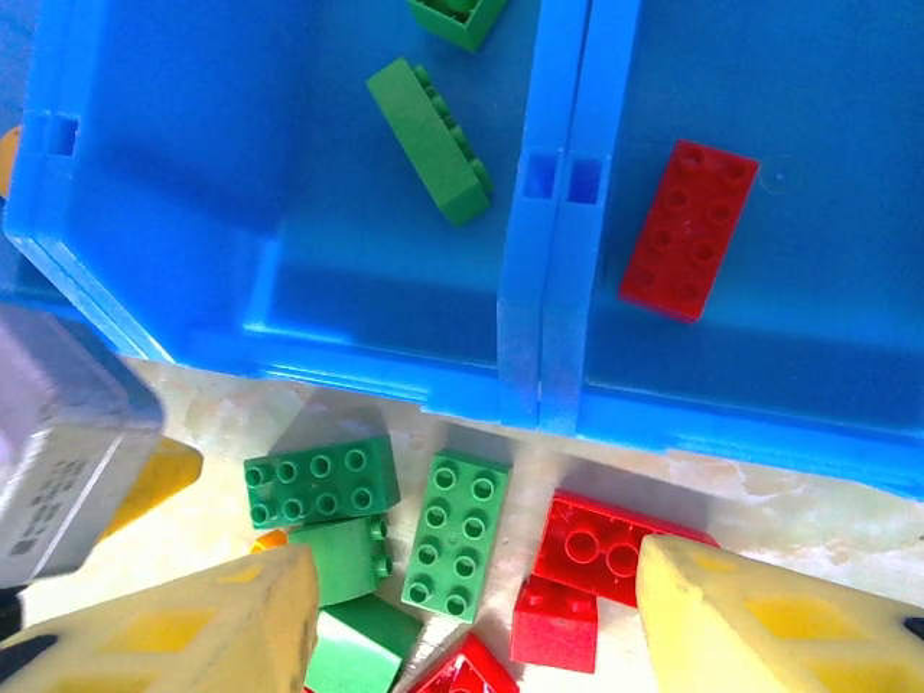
Q1. A curtain drawn sideways across the camera's view hides the green brick located at 456,537 sooner than the red brick located at 690,228. Was it drawn from the right or left?
A1. Left

Q2. Scanning the photo from top to bottom, do you reach the red brick located at 690,228 after the green brick located at 456,537?
A2. No

Q3. Which direction, right or left in the image, do you nudge the green brick located at 456,537 to move it farther from the red brick located at 690,228?
A3. Left

Q4. Rotating the picture 90 degrees counterclockwise, which would sit farther left, the green brick located at 456,537 or the red brick located at 690,228?
A4. The red brick

